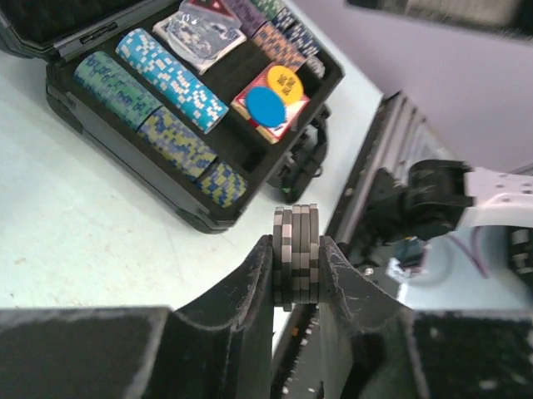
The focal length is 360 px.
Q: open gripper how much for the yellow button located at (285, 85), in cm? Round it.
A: 5 centimeters, roughly.
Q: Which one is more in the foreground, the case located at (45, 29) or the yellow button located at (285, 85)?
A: I'd say the case.
